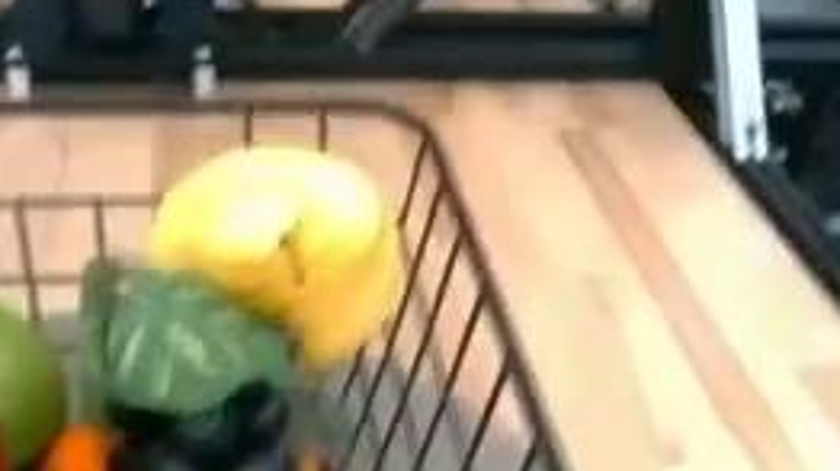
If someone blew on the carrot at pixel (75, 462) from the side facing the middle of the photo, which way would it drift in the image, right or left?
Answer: left
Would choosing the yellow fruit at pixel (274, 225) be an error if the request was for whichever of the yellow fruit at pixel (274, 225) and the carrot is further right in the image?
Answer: no
